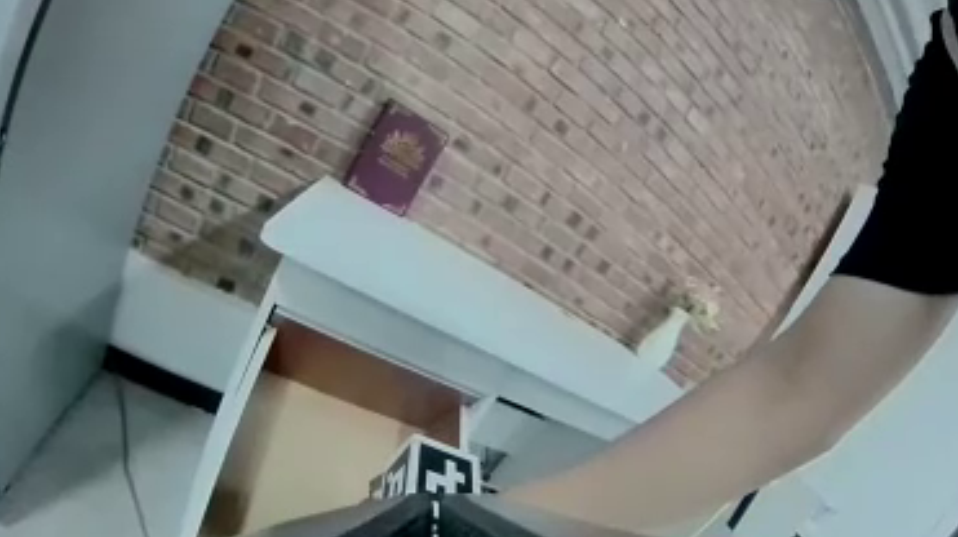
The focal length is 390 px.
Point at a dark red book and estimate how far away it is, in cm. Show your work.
Pixel: (398, 161)
Edges: (363, 140), (428, 177)
Apparent span = √((428 − 363)² + (177 − 140)²) = 75 px
Real span ≈ 16.3 cm
Depth = focal length × real span / apparent span = 390 × 16.3 / 75 = 84.8 cm
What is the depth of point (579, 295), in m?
1.10
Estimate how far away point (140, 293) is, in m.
0.85
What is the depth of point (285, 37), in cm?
71.0
